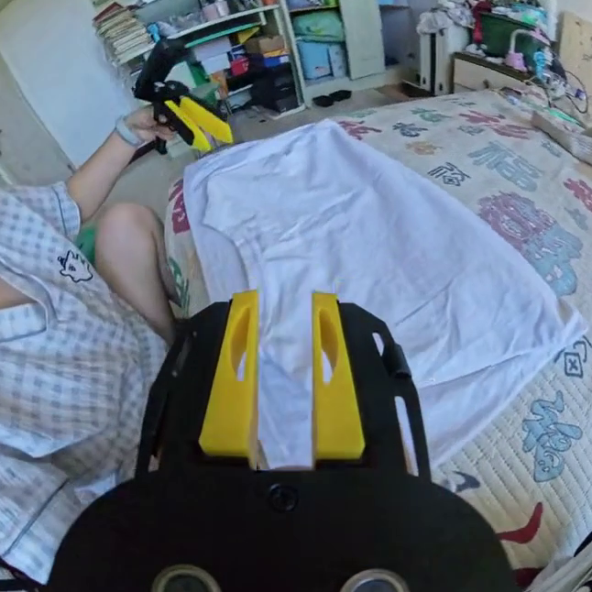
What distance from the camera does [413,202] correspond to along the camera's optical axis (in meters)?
0.381

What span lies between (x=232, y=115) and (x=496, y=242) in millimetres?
2766

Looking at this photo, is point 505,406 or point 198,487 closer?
point 198,487

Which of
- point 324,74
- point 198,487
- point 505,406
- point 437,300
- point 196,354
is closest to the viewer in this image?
point 198,487

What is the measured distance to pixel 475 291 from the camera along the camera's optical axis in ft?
0.925

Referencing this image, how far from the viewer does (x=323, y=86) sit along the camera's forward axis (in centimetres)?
190.8

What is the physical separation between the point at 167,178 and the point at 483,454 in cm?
221.8

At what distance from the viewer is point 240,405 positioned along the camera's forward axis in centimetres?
6.8

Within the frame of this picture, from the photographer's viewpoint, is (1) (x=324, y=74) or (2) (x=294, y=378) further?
(1) (x=324, y=74)

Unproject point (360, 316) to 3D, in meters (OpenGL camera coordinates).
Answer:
(0.026, -0.008, -0.101)

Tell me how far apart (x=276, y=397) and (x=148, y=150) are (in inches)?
117.04

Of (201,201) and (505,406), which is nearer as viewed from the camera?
(505,406)

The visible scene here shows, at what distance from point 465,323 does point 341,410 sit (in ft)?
0.891

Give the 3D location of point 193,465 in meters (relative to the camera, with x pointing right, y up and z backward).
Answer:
(-0.025, -0.042, -0.052)

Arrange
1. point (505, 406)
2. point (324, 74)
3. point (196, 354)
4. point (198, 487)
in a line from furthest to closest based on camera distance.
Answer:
point (324, 74)
point (505, 406)
point (196, 354)
point (198, 487)

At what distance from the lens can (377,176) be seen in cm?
43.2

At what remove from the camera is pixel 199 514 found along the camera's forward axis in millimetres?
39

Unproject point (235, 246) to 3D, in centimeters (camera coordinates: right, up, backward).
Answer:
(-9.2, 7.6, -38.5)

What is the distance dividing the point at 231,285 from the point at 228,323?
0.874ft

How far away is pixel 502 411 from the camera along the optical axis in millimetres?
205

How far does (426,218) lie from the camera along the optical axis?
35.7 cm

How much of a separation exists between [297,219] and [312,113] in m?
2.067

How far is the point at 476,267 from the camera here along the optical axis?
29.8cm
